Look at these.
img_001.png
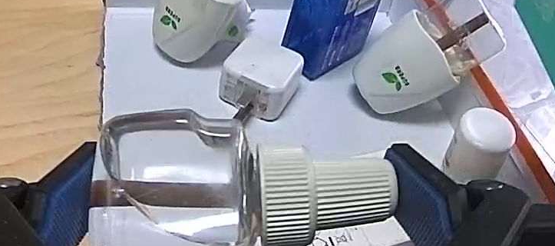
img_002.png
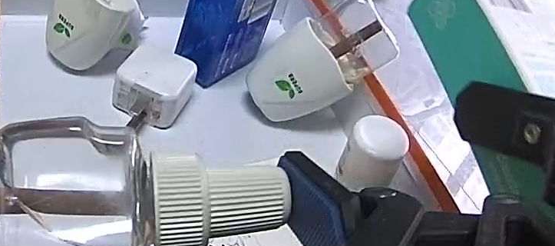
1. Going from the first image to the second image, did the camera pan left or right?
Right
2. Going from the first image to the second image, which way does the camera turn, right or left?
Right
